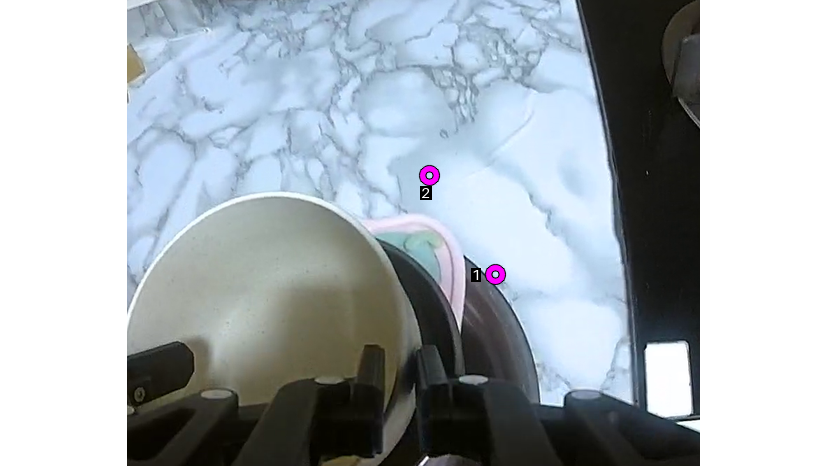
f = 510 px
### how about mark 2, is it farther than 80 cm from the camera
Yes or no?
No

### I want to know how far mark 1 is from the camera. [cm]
29 cm

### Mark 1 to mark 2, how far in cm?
8 cm

